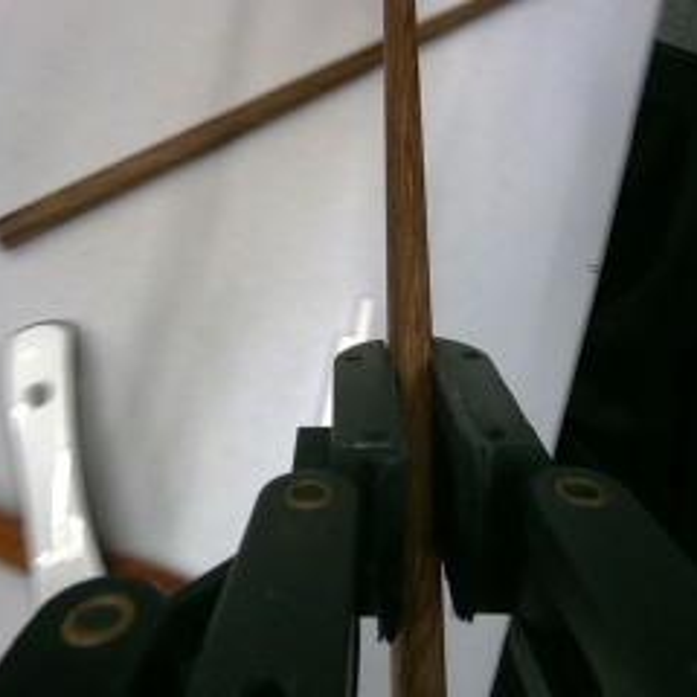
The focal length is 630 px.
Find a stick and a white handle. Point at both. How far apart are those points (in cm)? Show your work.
Stick: at (39, 216), depth ~ 16.4 cm
White handle: at (39, 381), depth ~ 15.2 cm
Gap in the image plane ~ 4.3 cm
Depth gap = 16.4 - 15.2 = 1.2 cm
Total distance = sqrt(gap in the image plane**2 + depth gap**2) = sqrt(4.3**2 + 1.2**2) = 4.5 cm
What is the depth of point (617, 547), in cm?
6.0
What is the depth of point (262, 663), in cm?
4.9
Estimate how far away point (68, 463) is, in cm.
14.9
